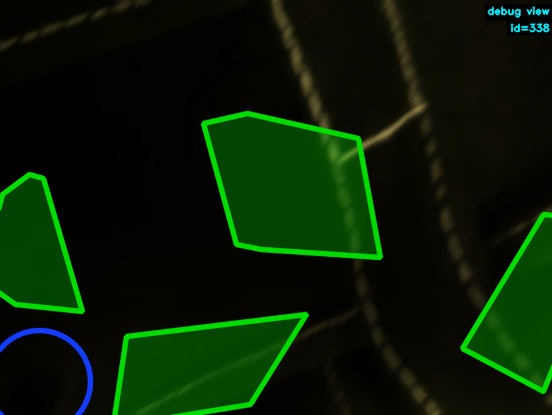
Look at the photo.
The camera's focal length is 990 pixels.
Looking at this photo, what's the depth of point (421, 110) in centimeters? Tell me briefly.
21.2 cm or so.
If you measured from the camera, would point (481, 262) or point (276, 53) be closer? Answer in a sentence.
Point (481, 262) is nearer the lens.
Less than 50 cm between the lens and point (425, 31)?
Yep
